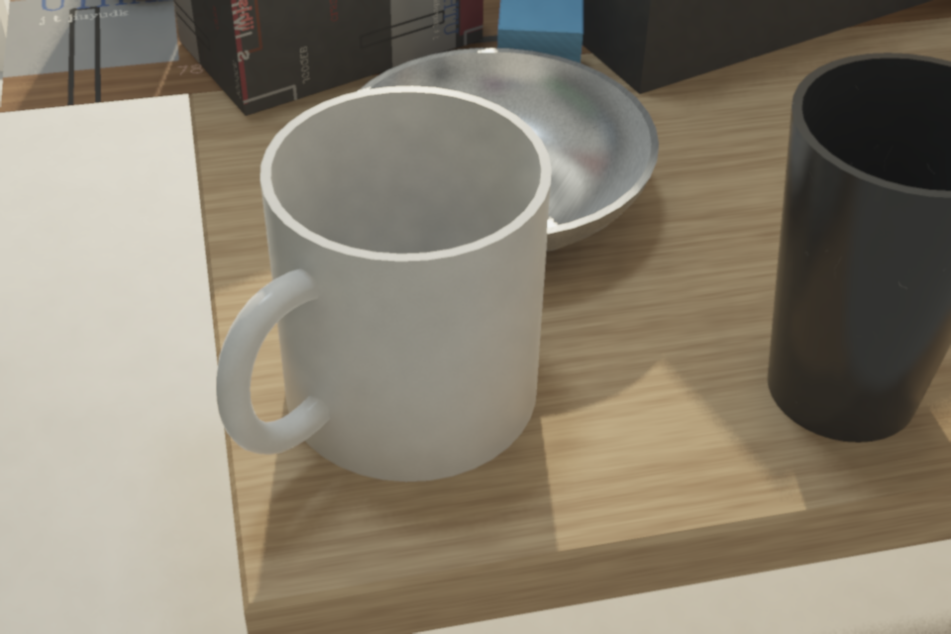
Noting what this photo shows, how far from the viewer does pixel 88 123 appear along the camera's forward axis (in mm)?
1647

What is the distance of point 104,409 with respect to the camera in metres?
1.296

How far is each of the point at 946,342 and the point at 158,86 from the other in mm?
359

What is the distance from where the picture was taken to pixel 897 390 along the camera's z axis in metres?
0.431

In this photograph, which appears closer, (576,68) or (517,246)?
(517,246)

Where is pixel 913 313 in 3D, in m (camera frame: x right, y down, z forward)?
(0.132, -0.001, 0.402)

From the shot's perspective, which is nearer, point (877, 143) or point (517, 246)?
point (517, 246)

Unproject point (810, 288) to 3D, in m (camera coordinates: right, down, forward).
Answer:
(0.103, -0.009, 0.413)

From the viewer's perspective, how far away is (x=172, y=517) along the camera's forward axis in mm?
1201

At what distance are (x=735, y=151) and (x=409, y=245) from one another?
0.171 metres

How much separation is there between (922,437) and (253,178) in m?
0.280

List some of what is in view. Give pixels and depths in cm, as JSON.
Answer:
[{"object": "cup", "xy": [864, 246], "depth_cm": 38.7}]

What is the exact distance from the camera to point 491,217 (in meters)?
0.455

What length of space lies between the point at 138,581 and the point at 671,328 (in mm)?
784

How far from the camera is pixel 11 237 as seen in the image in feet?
4.871

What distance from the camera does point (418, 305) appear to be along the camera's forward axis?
38.3cm

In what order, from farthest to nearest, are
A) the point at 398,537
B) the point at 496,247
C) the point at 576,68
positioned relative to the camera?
the point at 576,68
the point at 398,537
the point at 496,247

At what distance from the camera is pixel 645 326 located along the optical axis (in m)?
0.491
